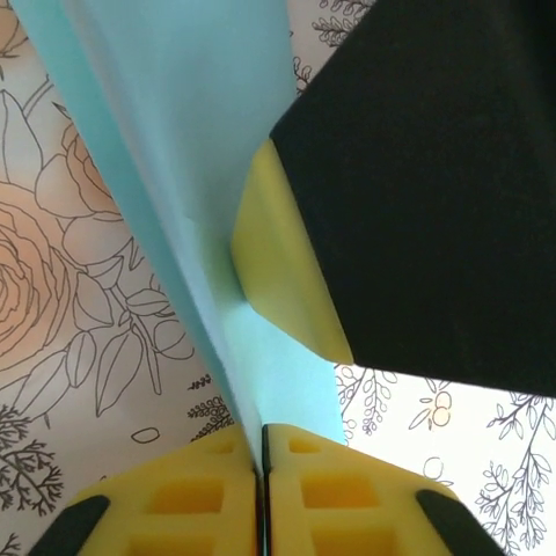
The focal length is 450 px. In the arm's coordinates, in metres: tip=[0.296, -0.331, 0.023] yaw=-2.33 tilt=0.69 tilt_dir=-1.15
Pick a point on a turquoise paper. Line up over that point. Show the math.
Turquoise paper: at (174, 87)
Spot straight below the gripper: (253, 438)
Gap right in the image ~ -0.019 m
Gap up in the image ~ 0.078 m
Image right, in the arm's axes = (cos(yaw), sin(yaw)) = (cos(-2.33), sin(-2.33)) = (-0.688, -0.725)
Image up, in the arm's axes = (-sin(yaw), cos(yaw)) = (0.725, -0.688)
Move = gap right * image right + gap up * image up = -0.019 * (-0.688, -0.725) + 0.078 * (0.725, -0.688) = (0.070, -0.040) m
Target = tip + move = (0.296, -0.331) + (0.070, -0.040) = (0.366, -0.371) m
Distance to move = sqrt(0.070**2 + (-0.040)**2) = 0.081 m
Already lined up (within 0.02 m)? 0.081 >= 0.02, so no
